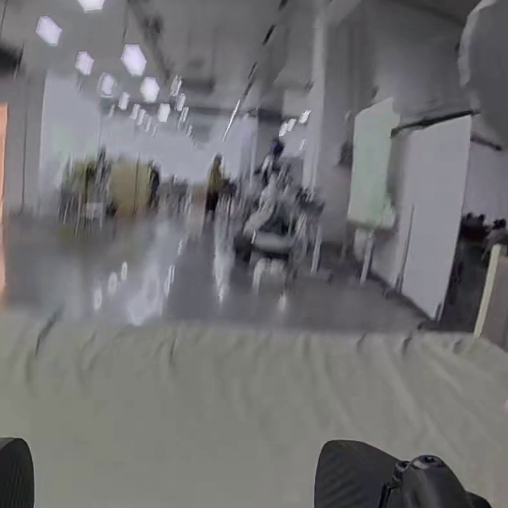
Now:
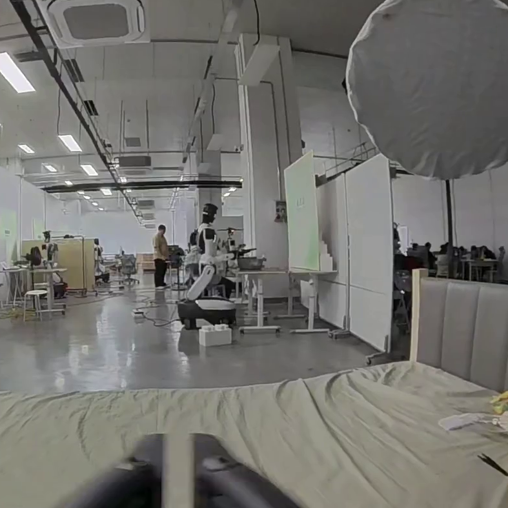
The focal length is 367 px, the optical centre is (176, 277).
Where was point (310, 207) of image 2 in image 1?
[379, 158]
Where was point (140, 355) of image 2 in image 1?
[186, 283]
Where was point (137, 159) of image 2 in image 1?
[199, 83]
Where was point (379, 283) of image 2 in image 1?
[441, 248]
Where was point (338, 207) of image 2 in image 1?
[408, 163]
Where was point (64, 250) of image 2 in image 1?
[118, 171]
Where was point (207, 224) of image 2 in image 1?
[273, 161]
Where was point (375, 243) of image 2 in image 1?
[442, 208]
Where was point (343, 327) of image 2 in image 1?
[395, 285]
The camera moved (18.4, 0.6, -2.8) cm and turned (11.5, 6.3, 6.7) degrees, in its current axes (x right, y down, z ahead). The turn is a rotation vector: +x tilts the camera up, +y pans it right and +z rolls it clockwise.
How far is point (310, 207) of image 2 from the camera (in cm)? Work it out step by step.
Match in image 1: (379, 158)
Lens distortion: too large to triangulate
Estimated depth ≈ 417.8 cm
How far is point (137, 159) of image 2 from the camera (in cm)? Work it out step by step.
Match in image 1: (199, 83)
Lens distortion: too large to triangulate
Estimated depth ≈ 776.5 cm
